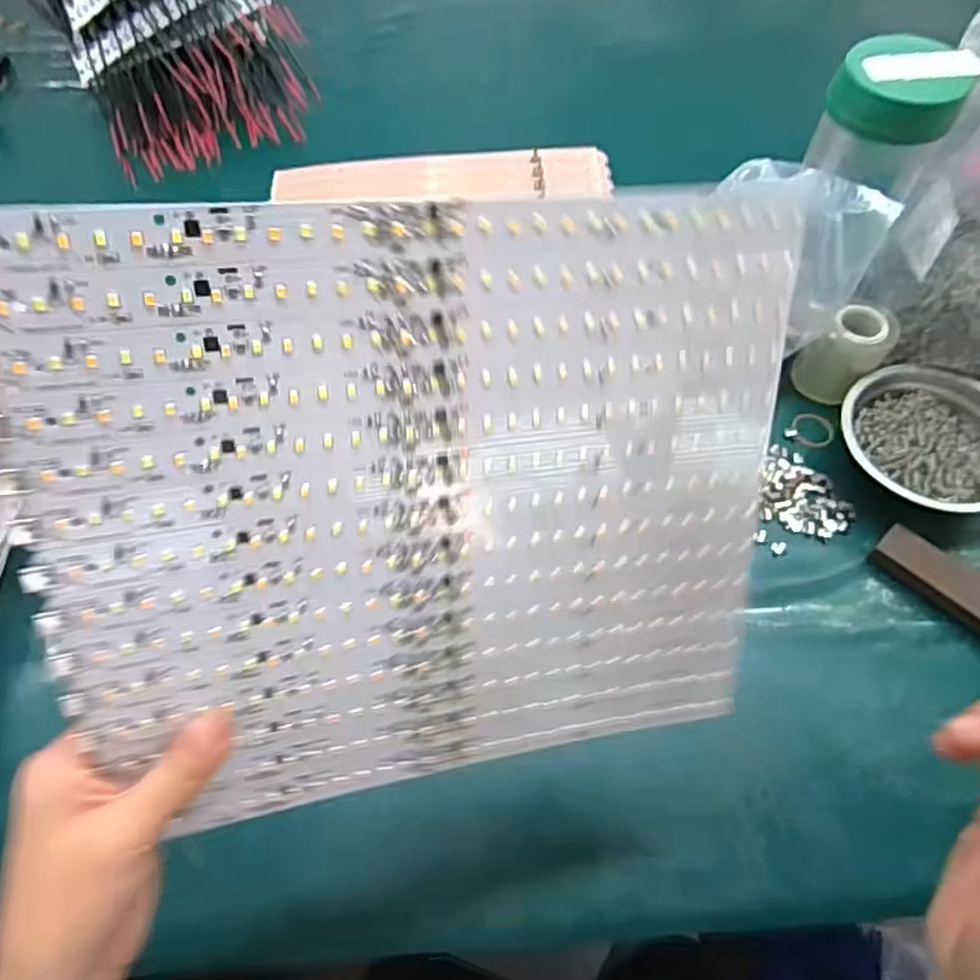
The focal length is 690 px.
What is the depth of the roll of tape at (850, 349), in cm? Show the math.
Edge pixels: (801, 396), (886, 313)
Physical span ≈ 9.6 cm
Span in the image = √((886 − 801)² + (396 − 313)²) = 119 px
Depth = focal length × physical span / span in the image = 690 × 9.6 / 119 = 55.7 cm
